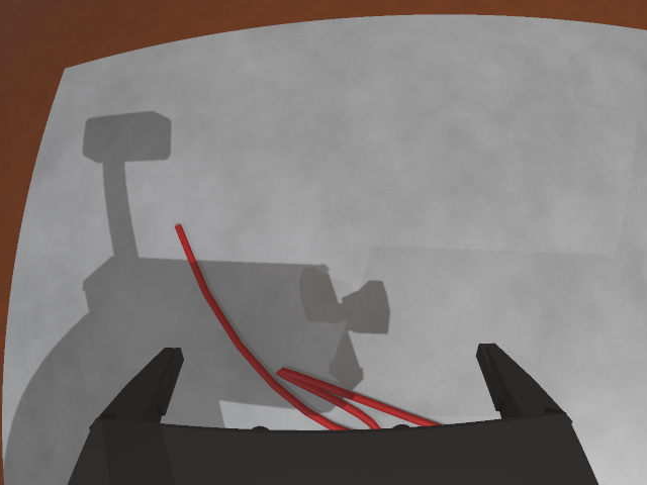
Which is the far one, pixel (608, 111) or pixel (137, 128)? pixel (137, 128)
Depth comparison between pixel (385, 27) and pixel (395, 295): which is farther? Pixel (385, 27) is farther.
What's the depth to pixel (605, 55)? Maybe 24.2 centimetres.
